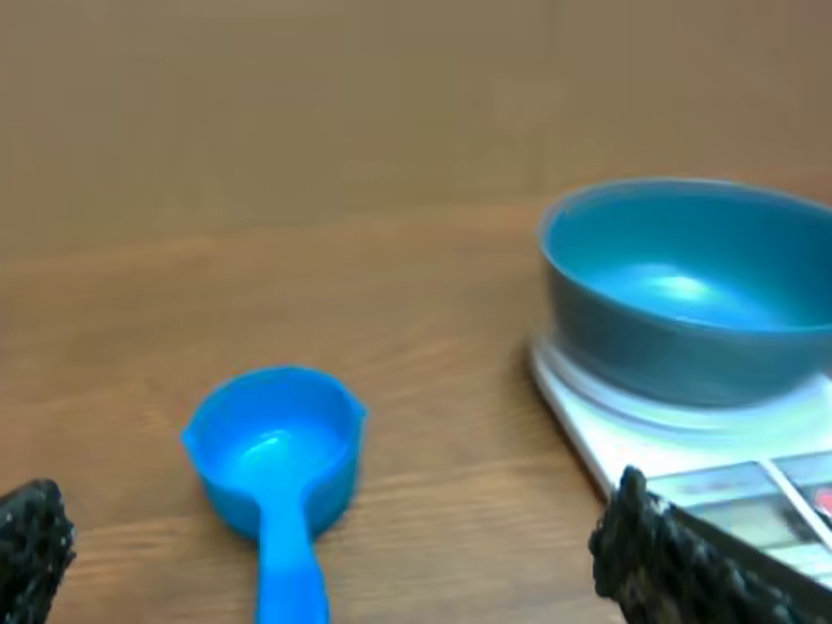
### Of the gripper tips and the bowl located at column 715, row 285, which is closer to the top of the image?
The bowl located at column 715, row 285.

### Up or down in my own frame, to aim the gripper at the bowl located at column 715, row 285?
Down.

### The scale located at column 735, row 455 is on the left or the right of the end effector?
Right.

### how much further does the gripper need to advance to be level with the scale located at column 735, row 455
15.0cm.

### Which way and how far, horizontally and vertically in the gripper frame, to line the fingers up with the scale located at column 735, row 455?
19.6cm right, then 11.5cm down.

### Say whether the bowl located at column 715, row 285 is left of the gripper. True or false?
False.

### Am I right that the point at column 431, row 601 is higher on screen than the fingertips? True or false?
False.

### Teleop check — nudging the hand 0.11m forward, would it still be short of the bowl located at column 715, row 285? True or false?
True.

